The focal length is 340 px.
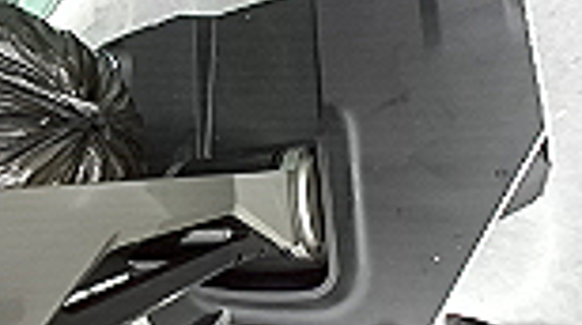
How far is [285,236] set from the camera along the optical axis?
0.314 m

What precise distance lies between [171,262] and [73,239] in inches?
3.01

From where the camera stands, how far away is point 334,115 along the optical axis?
0.401 metres

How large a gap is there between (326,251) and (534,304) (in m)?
0.461

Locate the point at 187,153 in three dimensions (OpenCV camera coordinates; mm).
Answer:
(-149, -14, 490)

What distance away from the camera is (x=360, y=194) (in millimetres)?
380

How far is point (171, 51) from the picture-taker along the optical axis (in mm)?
523

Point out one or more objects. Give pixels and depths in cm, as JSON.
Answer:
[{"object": "shiny bag", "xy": [39, 103], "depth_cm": 29.6}]

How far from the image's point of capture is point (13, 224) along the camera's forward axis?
0.129 metres

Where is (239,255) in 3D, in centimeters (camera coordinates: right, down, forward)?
(-4.0, 7.3, 26.7)

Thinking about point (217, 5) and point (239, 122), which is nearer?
point (239, 122)

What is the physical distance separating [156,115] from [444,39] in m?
0.400

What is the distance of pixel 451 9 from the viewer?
378 mm

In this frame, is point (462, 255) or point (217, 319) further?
point (462, 255)

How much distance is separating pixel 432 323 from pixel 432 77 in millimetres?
261

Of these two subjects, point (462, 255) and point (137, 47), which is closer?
point (462, 255)

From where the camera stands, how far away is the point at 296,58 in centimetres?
47.1

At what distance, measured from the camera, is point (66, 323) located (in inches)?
5.96
